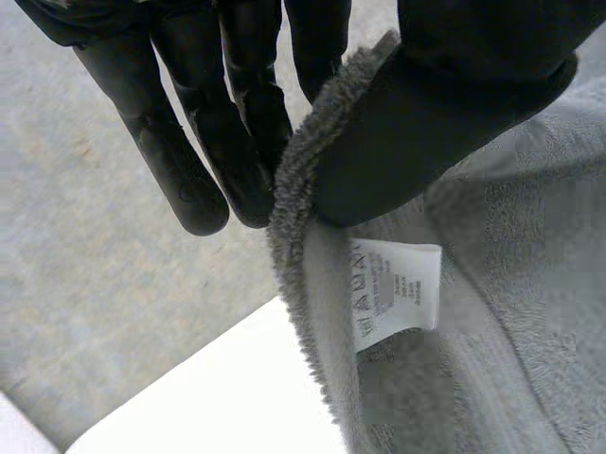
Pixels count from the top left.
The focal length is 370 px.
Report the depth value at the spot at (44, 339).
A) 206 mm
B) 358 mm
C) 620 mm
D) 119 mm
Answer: C)
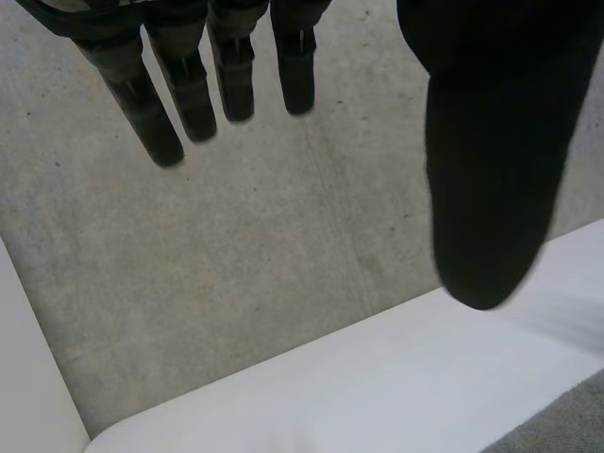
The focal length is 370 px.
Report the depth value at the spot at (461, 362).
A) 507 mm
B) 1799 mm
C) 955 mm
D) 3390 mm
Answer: A)
